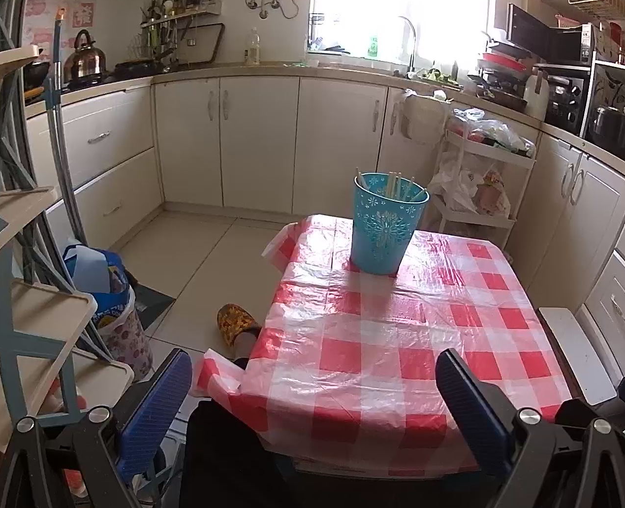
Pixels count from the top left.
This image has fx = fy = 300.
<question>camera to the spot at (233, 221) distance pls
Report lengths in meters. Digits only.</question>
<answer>1.539</answer>
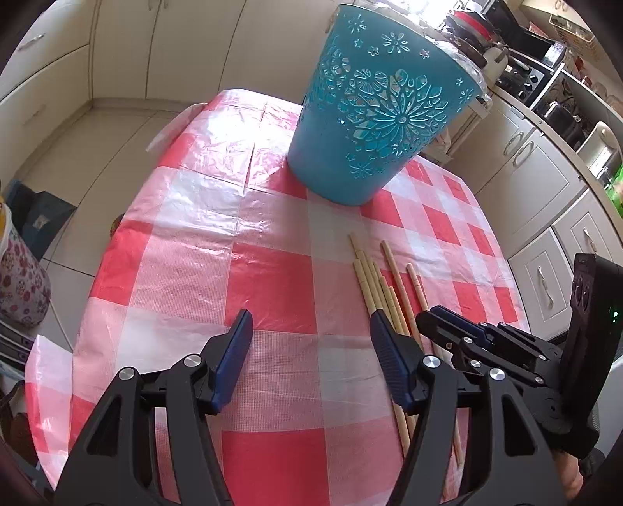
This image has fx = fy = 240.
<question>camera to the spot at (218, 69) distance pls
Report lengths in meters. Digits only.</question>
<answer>0.707</answer>
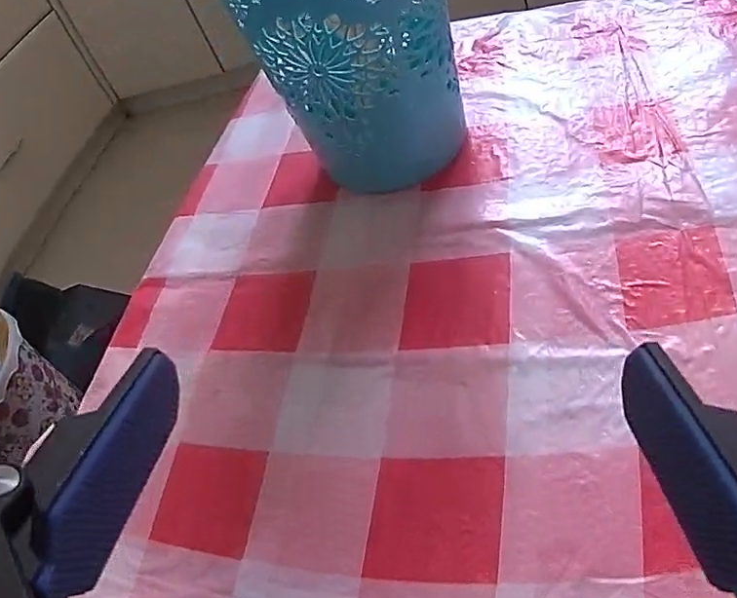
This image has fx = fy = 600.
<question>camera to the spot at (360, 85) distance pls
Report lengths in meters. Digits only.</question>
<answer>0.304</answer>
